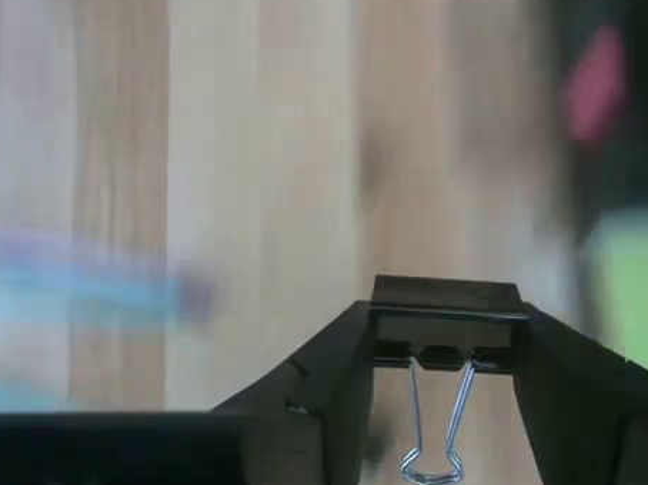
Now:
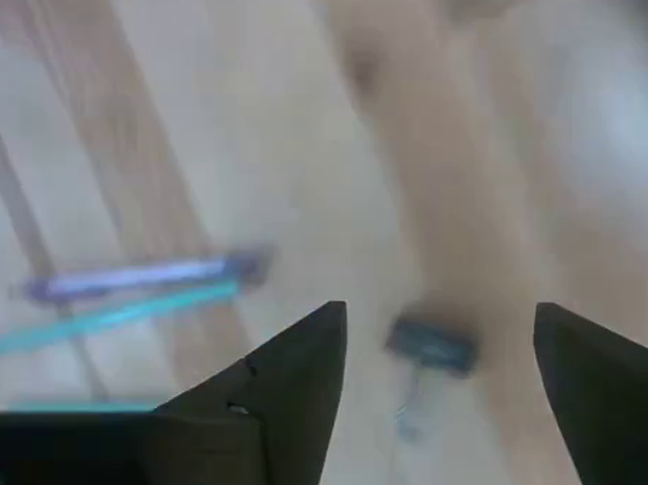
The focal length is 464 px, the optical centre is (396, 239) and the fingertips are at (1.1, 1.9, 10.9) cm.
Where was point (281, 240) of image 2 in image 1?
[242, 271]
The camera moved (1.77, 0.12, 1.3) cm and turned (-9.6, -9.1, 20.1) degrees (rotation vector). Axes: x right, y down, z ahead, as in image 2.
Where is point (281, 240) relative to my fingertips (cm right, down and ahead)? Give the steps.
In image 1: (242, 271)
Lens distortion: small
Without the rotation = (242, 271) rotated by (9.6, 9.1, -20.1) degrees = (326, 231)
Disparity in x = 326 - 281 = 45 px
Pixels from centre = 326 - 396 = -70 px
Depth = (focal length × move right - pixels from centre × move ahead) / disparity = (464 × 1.77 - (-70) × 1.3) / 45 = (821.28 - (-91)) / 45 = 912.28 / 45 = 20.3 cm
Right of the camera = (x - centre x) × depth / focal length = (281 - 396) × 20.3 / 464 = -5.0 cm
Down from the camera = (y - centre y) × depth / focal length = (240 - 239) × 20.3 / 464 = 0.0 cm
From the fingertips = (right, down, depth) - fingertips = (-5.0, 0.0, 20.3) - (1.1, 1.9, 10.9) = (-6.1, -1.9, 9.4) cm
Between the fingers? no
